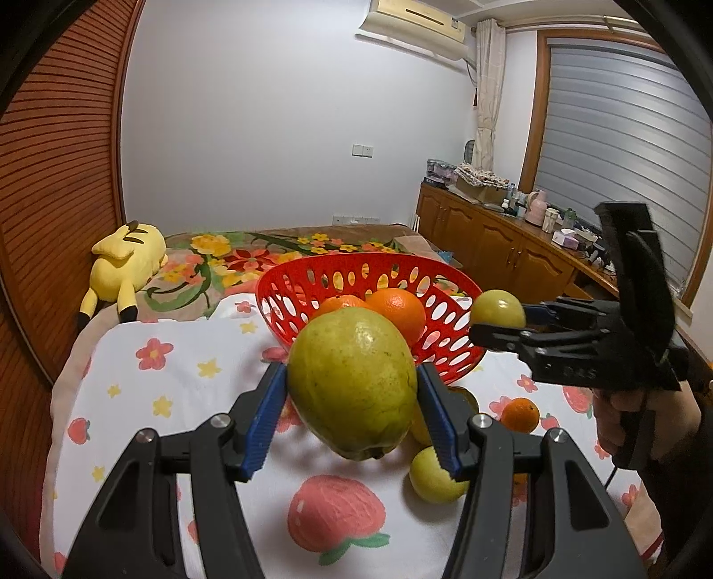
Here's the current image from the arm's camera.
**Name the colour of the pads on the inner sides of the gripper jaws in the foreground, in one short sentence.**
The pads on the gripper jaws are blue.

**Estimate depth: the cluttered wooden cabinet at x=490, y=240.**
1591 mm

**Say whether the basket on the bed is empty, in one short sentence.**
No, the basket has orange fruit in it.

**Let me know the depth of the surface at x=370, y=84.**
1636 mm

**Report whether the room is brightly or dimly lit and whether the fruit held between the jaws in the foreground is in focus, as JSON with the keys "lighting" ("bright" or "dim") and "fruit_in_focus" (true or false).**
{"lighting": "bright", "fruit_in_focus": true}

